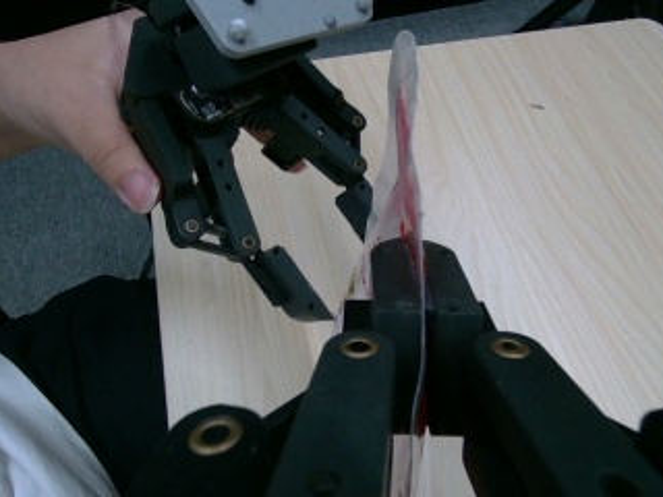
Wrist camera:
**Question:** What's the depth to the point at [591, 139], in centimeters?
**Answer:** roughly 41.8 centimeters

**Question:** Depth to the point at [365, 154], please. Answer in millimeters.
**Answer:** roughly 410 millimeters

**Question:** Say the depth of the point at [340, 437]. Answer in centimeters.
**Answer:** roughly 5.5 centimeters

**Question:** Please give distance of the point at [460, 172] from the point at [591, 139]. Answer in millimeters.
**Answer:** roughly 143 millimeters

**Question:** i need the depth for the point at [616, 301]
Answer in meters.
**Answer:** roughly 0.342 meters

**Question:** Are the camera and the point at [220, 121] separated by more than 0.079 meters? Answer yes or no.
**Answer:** yes

